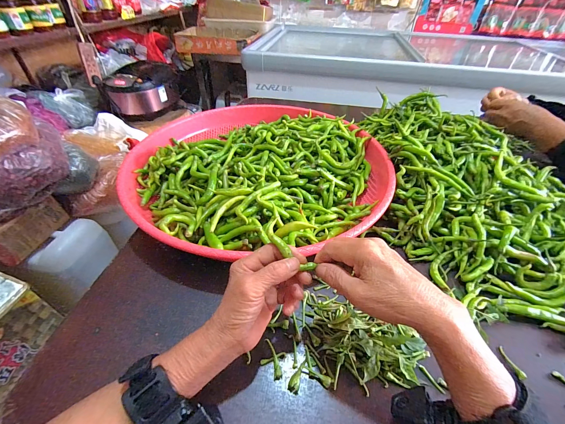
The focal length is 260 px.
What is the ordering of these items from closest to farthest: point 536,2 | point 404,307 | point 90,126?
point 404,307 → point 90,126 → point 536,2

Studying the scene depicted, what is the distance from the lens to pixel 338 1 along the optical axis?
5.618 ft

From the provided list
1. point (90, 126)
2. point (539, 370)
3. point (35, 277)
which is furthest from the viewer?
point (90, 126)

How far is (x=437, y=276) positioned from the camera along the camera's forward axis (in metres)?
0.38

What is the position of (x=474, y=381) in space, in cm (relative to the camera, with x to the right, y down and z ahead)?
(13.9, 12.2, 18.7)

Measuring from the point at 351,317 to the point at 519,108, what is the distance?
640mm

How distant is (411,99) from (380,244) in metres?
0.55

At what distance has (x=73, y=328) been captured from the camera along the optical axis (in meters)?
0.32

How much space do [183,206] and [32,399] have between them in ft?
0.89

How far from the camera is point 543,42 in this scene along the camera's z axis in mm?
1621

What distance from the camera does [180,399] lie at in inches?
9.17

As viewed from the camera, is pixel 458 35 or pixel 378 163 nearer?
pixel 378 163

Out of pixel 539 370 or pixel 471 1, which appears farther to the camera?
pixel 471 1

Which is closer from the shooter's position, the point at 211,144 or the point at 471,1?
the point at 211,144

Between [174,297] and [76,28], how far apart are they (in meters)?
1.29

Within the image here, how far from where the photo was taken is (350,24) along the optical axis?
180.2 cm

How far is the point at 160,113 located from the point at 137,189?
95.4 cm

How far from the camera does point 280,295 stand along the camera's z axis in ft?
0.96

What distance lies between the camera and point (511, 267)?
381 millimetres

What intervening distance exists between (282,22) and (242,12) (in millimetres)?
358

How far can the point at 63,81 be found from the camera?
121.0 centimetres

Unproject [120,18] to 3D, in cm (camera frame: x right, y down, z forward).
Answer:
(-76.3, -91.2, 121.7)

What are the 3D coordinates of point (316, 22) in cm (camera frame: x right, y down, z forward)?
(23.6, -133.1, 181.1)
